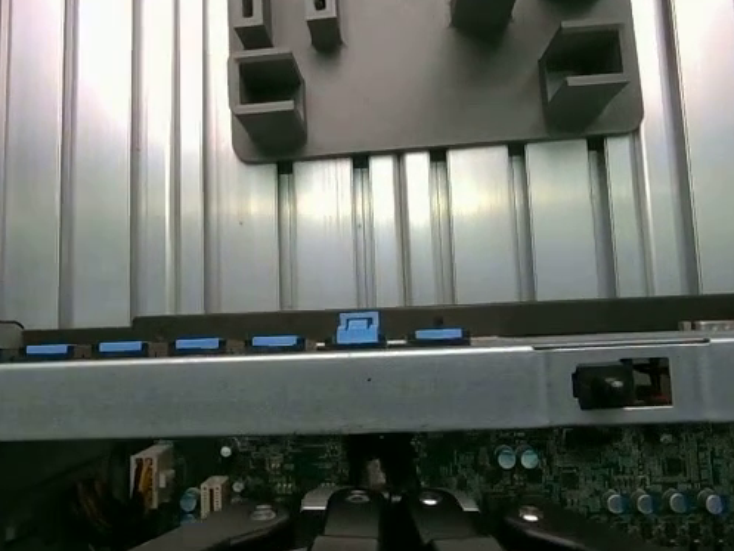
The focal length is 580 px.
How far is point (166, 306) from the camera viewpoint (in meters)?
0.298

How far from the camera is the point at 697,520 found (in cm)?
25.8

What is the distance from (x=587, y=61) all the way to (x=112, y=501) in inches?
11.21

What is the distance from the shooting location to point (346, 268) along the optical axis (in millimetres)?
297

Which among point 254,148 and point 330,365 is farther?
point 254,148

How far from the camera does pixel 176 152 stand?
0.308 meters

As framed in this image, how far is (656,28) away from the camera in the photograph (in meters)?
0.302

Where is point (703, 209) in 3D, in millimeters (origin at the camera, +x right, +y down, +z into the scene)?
(166, -33, 290)

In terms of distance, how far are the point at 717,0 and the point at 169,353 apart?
1.055 feet

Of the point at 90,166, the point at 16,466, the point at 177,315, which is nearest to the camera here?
the point at 16,466

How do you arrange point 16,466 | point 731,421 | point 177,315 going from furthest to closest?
point 177,315, point 16,466, point 731,421

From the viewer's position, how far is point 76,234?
0.304m

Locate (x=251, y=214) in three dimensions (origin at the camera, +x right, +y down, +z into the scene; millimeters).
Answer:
(-60, -32, 303)

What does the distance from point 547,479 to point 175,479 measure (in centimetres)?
17.1

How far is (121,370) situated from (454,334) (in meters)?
0.078

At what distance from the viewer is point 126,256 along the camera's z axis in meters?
0.302

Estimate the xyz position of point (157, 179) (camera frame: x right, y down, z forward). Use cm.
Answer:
(-11.2, -5.2, 30.7)

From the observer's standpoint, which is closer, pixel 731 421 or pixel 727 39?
pixel 731 421

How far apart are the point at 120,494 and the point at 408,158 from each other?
210 mm

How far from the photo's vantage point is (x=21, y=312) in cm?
30.0

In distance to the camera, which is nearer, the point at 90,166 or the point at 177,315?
the point at 177,315

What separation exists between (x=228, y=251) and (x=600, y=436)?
200 mm

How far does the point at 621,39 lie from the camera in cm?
25.9
